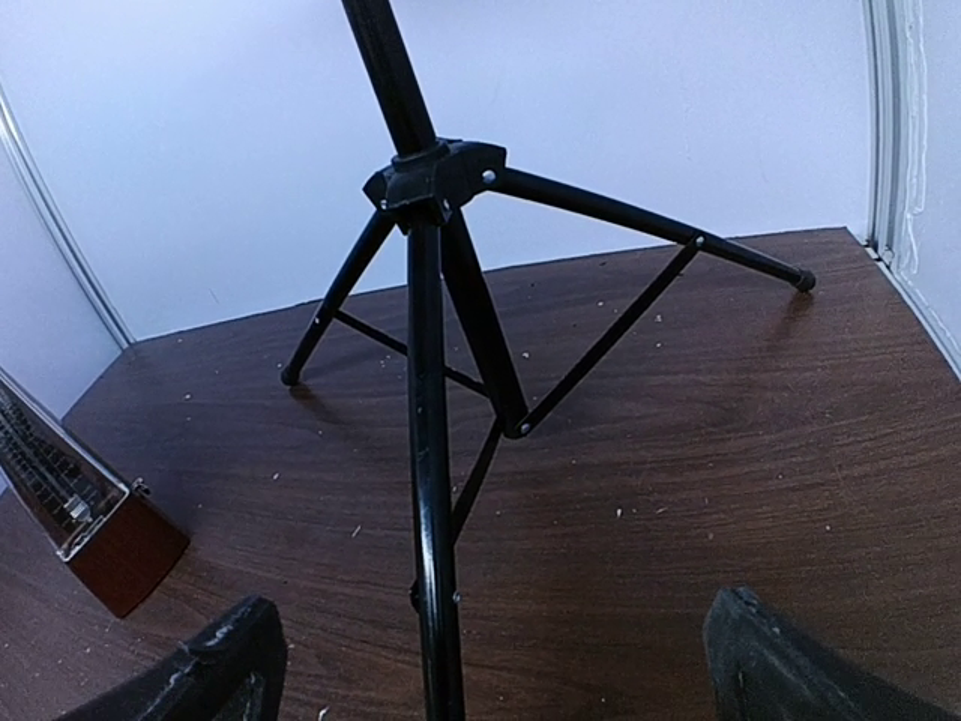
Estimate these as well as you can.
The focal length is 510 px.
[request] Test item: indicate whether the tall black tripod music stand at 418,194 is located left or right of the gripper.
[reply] left
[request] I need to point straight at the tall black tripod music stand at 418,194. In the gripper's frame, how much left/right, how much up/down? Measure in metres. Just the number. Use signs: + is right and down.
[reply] -0.029, -0.069
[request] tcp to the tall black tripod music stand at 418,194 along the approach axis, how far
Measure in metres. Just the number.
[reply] 0.136
